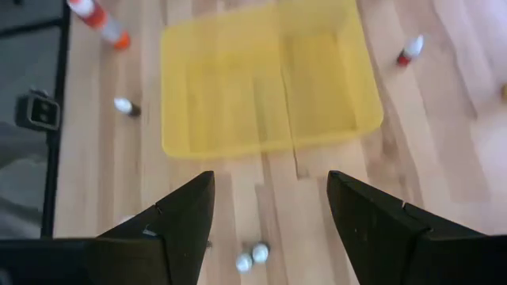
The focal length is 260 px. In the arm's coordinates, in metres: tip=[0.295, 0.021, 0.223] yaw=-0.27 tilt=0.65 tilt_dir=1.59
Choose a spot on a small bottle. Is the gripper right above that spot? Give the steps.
Small bottle: pixel (410, 51)
Going straight down, the gripper lands at: (298, 202)
Offset right in the picture ≈ 0.148 m
Offset up in the picture ≈ 0.183 m
Picture right, in the arm's axes = (cos(yaw), sin(yaw)) = (cos(-0.27), sin(-0.27)) = (0.964, -0.267)
Picture up, in the arm's axes = (-sin(yaw), cos(yaw)) = (0.267, 0.964)
Move = offset right × picture right + offset up × picture up = 0.148 × (0.964, -0.267) + 0.183 × (0.267, 0.964) = (0.192, 0.137) m
Target = tip + move = (0.295, 0.021) + (0.192, 0.137) = (0.487, 0.158) m
Distance to move = √(0.192² + 0.137²) = 0.236 m
Lined up (within 0.02 m)? 0.236 ≥ 0.02, so no
